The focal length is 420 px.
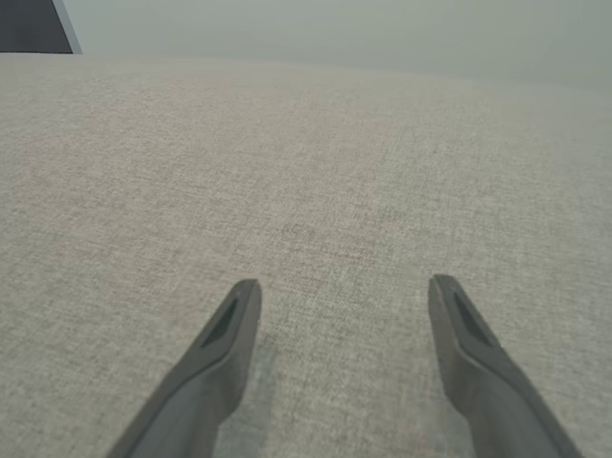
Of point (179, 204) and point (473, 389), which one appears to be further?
point (179, 204)

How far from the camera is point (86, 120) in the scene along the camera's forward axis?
0.24 meters

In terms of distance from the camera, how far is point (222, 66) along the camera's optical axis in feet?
1.08

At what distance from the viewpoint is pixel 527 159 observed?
18.0 cm

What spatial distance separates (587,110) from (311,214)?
7.04 inches

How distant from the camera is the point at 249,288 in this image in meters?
0.10

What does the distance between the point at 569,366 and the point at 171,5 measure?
2.394 ft

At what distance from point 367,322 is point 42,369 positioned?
8.8 centimetres

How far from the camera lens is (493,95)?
0.24 meters

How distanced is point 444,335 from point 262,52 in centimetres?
64.1

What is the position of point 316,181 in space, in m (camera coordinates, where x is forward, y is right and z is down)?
(0.172, 0.004, -0.020)

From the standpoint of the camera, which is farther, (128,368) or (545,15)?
(545,15)

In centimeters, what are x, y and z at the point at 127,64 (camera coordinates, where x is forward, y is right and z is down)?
(33.8, -14.1, -13.0)

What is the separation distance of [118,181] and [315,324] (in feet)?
0.38

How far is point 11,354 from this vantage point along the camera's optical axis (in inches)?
4.80

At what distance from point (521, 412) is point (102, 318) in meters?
0.11

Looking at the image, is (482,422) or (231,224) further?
(231,224)

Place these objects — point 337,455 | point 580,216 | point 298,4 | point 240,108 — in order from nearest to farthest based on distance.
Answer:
point 337,455, point 580,216, point 240,108, point 298,4

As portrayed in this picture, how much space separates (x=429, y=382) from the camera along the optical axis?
0.336 ft

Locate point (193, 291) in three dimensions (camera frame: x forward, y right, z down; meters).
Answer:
(0.132, -0.034, 0.019)

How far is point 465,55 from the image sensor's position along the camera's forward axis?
54.1cm

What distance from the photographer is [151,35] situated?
2.316ft

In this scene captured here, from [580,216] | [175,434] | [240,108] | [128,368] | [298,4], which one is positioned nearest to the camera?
[175,434]
